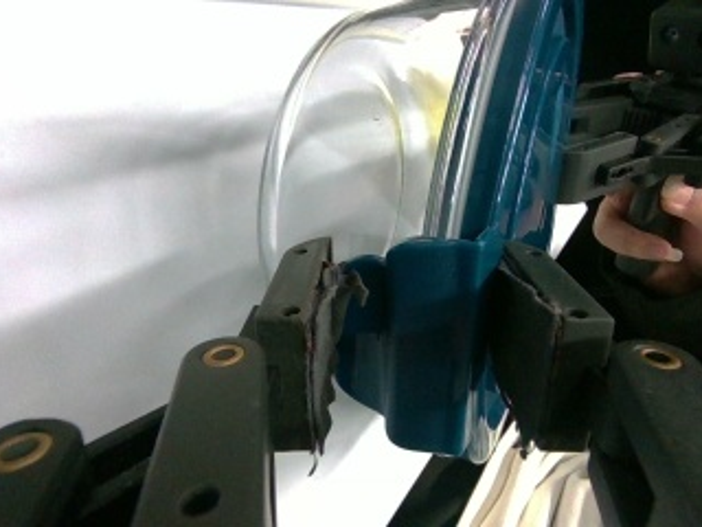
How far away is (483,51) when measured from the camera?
10.1 centimetres

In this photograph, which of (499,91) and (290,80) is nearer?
(499,91)

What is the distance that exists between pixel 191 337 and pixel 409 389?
0.097 meters

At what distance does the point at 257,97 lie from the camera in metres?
0.243

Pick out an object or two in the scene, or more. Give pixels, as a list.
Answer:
- clear glass wall (354, 165)

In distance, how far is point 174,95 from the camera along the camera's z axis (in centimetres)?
20.8

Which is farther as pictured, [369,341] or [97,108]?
[97,108]

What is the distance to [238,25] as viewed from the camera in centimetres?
25.6

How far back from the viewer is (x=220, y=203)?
20.1 centimetres

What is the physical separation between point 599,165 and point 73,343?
19.9 cm

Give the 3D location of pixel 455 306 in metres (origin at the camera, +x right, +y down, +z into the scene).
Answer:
(0.021, 0.008, 0.093)

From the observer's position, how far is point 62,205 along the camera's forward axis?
158 millimetres

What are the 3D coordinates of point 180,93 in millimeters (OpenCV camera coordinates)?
(-75, -75, 211)

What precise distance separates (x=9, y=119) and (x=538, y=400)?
179 millimetres

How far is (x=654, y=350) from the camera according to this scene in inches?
2.65

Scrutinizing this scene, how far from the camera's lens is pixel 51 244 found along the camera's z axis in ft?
0.496

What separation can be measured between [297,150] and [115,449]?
0.601 feet

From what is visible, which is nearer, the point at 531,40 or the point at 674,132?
the point at 531,40
